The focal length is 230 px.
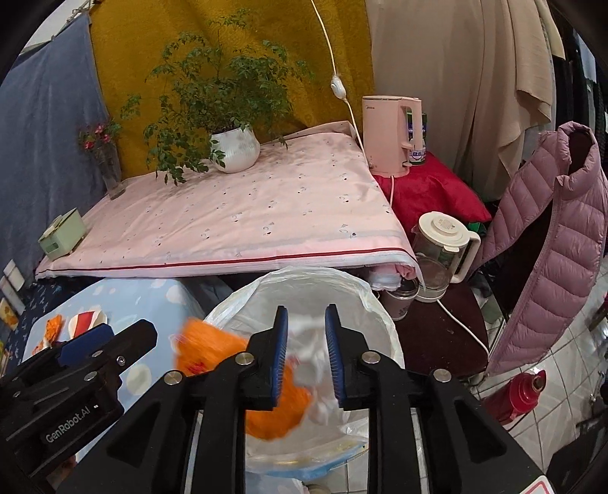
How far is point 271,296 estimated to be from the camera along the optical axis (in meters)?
0.34

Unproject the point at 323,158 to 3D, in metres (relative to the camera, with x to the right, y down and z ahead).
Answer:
(0.052, -0.289, 0.661)

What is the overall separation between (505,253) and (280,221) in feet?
2.08

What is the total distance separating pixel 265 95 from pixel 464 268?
74.5 centimetres

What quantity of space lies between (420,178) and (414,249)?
218 mm

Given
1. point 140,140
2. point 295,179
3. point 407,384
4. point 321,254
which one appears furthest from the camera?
point 140,140

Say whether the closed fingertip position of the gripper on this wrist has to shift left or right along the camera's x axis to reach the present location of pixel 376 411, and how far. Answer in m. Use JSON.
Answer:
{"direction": "right", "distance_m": 0.019}

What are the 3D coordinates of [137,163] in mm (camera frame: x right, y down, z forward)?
(-889, -485, 942)

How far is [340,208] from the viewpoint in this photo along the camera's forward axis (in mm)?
432

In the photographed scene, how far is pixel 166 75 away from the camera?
0.61 metres

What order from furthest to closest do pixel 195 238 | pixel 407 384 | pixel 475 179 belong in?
pixel 475 179, pixel 195 238, pixel 407 384

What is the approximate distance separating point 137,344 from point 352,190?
18.48 inches

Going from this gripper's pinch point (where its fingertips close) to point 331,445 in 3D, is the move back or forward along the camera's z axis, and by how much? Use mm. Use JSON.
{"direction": "forward", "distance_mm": 29}

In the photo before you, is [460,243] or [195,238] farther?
[460,243]

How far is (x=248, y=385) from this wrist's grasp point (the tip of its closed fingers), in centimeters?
6.5

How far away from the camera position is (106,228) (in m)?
0.58

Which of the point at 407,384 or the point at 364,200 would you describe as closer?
the point at 407,384

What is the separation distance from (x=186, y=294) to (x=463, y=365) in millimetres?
633

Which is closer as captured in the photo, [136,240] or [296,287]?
[296,287]

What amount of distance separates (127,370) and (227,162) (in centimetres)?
59.9

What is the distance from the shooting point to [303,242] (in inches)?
13.88

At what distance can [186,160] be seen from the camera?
603mm

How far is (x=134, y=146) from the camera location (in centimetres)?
86.1

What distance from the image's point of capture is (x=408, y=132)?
1.828 ft

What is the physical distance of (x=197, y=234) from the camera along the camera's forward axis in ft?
1.40

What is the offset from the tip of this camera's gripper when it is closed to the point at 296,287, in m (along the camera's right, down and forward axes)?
(-0.014, 0.010, 0.212)
